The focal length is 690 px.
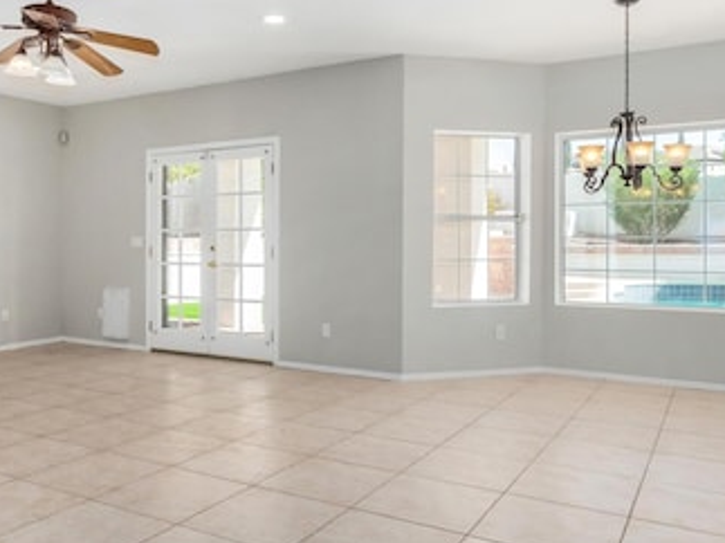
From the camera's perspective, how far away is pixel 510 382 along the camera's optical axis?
5.92 metres

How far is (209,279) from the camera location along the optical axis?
692 centimetres

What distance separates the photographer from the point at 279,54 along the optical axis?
5700mm

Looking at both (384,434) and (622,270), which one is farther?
(622,270)

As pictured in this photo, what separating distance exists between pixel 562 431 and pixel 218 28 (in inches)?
142

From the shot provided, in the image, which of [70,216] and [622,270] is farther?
[70,216]

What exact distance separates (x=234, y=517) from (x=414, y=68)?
4070 millimetres

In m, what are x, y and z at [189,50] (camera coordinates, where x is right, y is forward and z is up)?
(-1.42, 5.45, 1.81)

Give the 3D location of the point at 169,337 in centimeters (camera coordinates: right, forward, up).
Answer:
(-205, 719, -69)

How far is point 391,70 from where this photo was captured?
5861 millimetres

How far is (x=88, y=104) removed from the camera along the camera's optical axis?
7.48 m

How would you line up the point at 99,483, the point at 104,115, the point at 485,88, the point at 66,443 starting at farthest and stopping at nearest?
the point at 104,115 → the point at 485,88 → the point at 66,443 → the point at 99,483

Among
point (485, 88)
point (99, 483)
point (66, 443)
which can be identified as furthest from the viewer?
point (485, 88)

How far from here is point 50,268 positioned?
301 inches

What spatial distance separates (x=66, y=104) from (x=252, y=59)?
9.69 ft

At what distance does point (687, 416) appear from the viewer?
5.01 metres

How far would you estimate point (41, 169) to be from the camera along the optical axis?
7.45 m

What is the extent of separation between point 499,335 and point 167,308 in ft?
11.2

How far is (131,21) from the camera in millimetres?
4670

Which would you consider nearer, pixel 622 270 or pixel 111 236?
pixel 622 270

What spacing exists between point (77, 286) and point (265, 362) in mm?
2645

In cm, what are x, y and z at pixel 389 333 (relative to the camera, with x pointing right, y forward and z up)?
(21, 598, -51)

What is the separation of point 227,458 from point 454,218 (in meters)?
3.21
